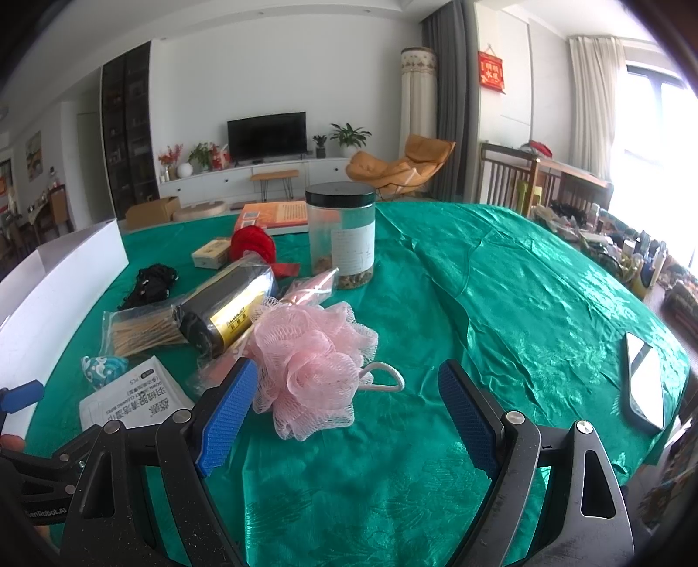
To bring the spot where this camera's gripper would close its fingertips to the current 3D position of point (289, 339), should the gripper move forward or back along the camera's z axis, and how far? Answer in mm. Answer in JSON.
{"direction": "forward", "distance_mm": 33}

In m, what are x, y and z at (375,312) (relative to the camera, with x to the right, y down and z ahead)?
(0.032, 0.025, 0.289)

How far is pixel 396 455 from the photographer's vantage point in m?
0.154

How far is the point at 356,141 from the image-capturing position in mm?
2549

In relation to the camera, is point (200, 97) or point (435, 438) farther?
point (200, 97)

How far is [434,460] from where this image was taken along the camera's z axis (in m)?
0.148

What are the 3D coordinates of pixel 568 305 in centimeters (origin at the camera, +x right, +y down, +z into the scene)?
(31.4, 2.4, 28.5)

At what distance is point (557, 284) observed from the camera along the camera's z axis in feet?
1.082

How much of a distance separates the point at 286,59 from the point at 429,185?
2061 mm

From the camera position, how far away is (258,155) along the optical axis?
2.517m

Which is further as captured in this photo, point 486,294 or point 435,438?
point 486,294

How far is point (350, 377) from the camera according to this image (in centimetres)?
15.0

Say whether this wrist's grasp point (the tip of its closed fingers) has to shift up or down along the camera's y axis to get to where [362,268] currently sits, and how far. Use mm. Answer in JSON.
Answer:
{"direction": "up", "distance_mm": 60}

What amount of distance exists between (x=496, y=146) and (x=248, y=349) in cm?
244.4

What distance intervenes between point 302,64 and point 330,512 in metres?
3.187

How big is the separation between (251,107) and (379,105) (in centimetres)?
136.8

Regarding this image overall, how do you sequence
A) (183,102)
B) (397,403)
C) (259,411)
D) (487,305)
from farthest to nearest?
(183,102) → (487,305) → (397,403) → (259,411)

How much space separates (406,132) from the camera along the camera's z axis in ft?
7.907

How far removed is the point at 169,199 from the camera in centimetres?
231.3

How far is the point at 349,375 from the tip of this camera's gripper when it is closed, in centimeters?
2.5

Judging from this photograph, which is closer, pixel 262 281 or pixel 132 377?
pixel 132 377

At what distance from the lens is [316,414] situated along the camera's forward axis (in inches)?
6.04

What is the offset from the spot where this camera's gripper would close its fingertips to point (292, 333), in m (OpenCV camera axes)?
(-0.034, -0.008, 0.036)

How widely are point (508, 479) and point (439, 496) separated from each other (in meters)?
0.120

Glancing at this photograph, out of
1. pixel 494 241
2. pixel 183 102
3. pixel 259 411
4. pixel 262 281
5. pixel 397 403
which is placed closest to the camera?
pixel 259 411

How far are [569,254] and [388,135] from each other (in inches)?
105.60

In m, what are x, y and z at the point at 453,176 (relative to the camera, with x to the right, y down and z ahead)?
(1.026, -1.068, 2.288)
